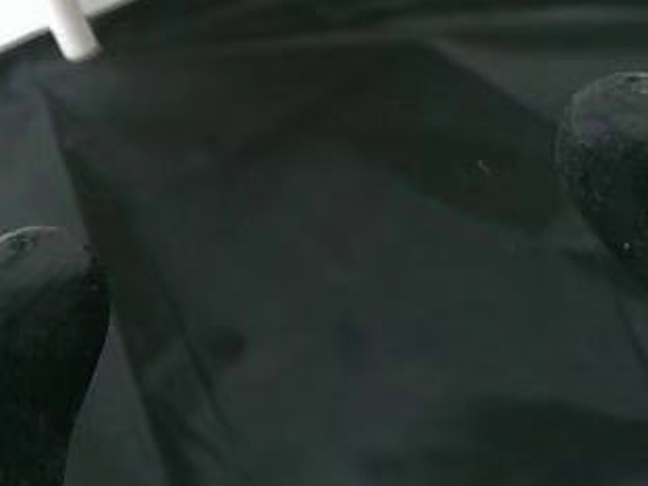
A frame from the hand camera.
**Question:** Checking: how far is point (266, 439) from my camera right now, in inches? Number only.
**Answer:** 10.6

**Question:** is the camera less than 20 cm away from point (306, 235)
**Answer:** No.

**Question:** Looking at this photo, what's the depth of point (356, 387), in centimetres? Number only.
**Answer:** 29.0

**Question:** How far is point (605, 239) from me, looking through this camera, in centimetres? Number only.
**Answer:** 9.9

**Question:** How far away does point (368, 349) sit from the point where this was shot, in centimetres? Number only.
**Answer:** 30.5

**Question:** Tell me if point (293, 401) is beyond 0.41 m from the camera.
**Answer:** No.

